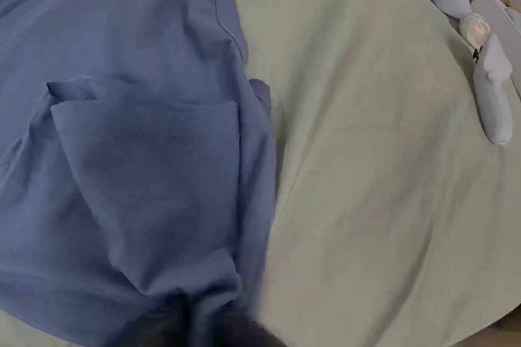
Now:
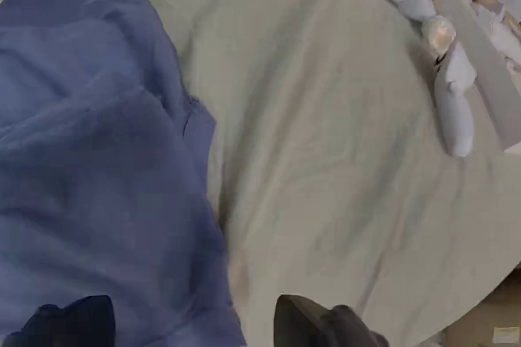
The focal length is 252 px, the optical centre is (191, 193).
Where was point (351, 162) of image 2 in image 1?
[398, 130]
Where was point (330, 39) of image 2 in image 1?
[372, 19]
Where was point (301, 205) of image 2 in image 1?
[348, 164]
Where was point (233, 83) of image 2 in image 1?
[279, 46]
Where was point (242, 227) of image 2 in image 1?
[287, 179]
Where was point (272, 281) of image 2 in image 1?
[316, 243]
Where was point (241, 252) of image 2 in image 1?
[284, 205]
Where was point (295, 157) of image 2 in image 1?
[342, 116]
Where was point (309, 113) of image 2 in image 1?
[355, 79]
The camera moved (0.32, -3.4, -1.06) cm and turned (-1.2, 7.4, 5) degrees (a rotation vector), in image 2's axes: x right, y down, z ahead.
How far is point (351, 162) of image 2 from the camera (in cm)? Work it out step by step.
In image 1: (398, 130)
Lens distortion: too large to triangulate
Depth ≈ 15.3 cm
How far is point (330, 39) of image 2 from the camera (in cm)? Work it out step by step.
In image 1: (372, 19)
Lens distortion: too large to triangulate
Depth ≈ 18.1 cm
